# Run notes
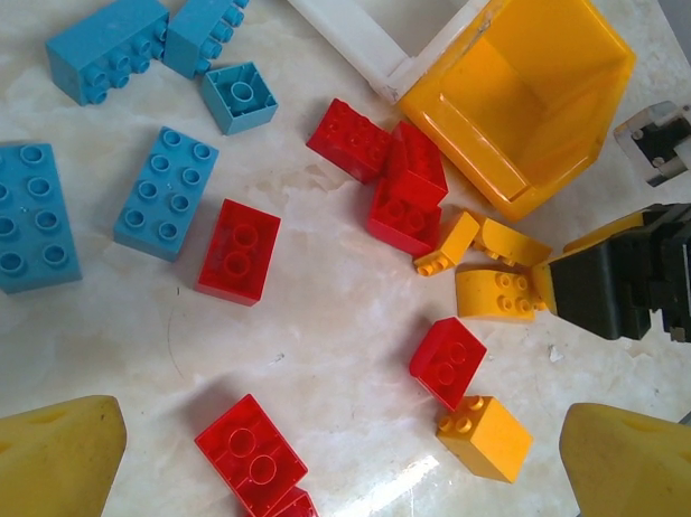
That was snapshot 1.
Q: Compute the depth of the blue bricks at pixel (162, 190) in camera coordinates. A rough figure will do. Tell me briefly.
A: Around 22 cm.
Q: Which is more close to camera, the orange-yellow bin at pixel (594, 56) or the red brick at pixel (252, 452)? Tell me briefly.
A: The red brick is nearer the lens.
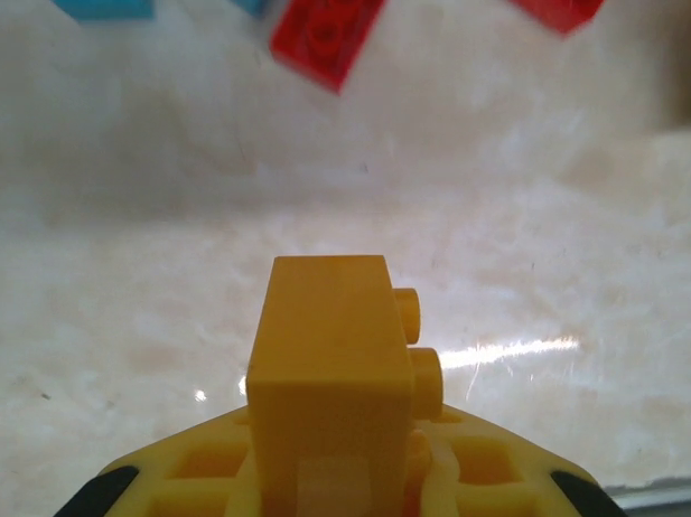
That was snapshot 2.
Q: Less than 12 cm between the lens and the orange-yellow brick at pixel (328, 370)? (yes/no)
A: yes
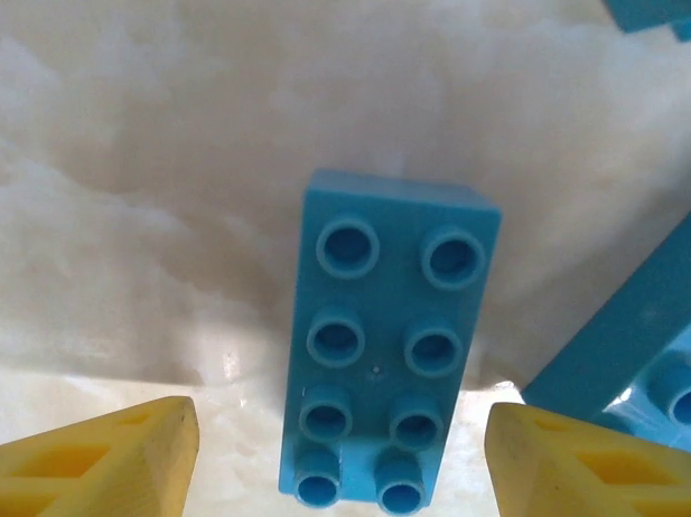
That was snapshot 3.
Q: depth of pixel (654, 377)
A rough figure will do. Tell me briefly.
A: 8 cm, roughly.
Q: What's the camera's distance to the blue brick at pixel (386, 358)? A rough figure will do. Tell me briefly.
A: I'd estimate 8 cm.
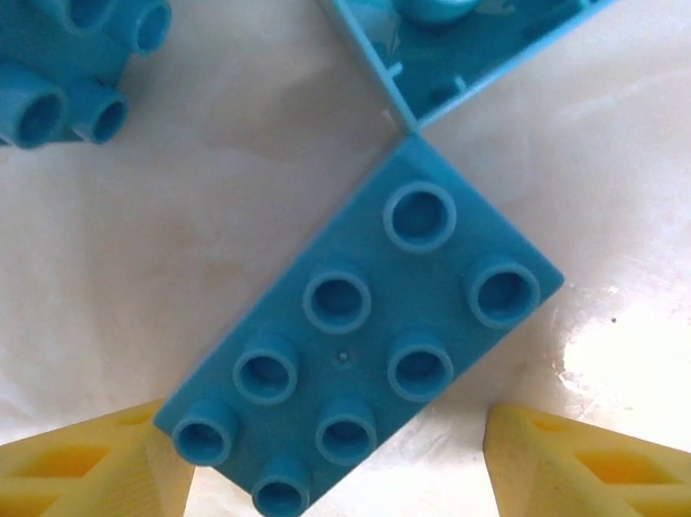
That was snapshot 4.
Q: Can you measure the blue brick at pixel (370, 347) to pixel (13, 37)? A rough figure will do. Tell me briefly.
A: approx 6 cm
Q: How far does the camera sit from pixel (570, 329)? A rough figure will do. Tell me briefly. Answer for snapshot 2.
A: Its depth is about 22 cm.
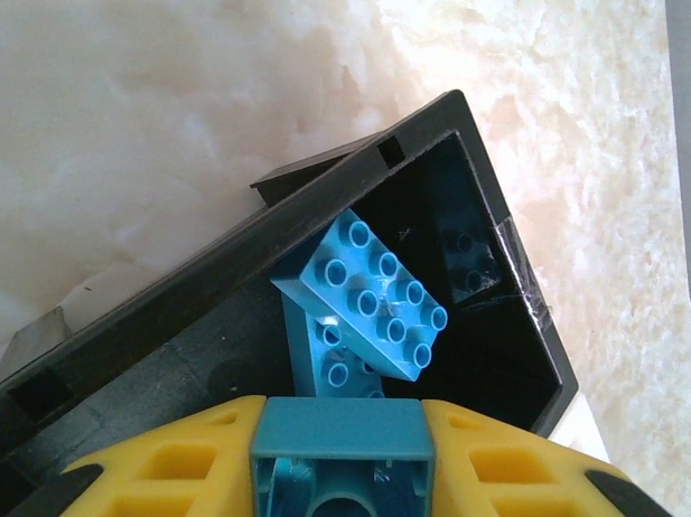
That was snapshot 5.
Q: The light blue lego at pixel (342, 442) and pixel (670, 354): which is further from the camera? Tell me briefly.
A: The more distant is pixel (670, 354).
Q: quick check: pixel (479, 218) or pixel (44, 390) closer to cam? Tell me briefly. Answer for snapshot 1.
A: The nearer one is pixel (44, 390).
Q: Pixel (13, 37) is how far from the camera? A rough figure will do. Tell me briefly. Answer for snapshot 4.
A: About 5 cm from the camera.
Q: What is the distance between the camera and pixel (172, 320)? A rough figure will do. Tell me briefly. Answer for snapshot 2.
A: I'd estimate 20 cm.
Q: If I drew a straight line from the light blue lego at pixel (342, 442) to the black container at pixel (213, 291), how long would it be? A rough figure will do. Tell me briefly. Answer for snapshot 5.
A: About 4 cm apart.
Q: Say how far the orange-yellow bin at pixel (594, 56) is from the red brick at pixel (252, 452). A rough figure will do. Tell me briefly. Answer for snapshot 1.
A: approx 39 cm
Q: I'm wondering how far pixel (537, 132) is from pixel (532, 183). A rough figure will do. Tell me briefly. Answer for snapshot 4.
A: Roughly 1 cm in a straight line.
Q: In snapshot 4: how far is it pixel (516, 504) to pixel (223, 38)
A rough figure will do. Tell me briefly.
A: Approximately 10 cm.
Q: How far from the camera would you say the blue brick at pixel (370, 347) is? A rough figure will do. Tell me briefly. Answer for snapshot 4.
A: 7 cm from the camera.
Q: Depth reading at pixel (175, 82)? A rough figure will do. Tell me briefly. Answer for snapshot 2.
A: Roughly 19 cm.
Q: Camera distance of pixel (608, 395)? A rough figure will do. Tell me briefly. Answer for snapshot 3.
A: Depth: 8 cm.
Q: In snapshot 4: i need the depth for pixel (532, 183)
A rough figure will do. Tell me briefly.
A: Maybe 8 cm.
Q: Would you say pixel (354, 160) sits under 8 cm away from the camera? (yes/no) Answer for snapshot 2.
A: no
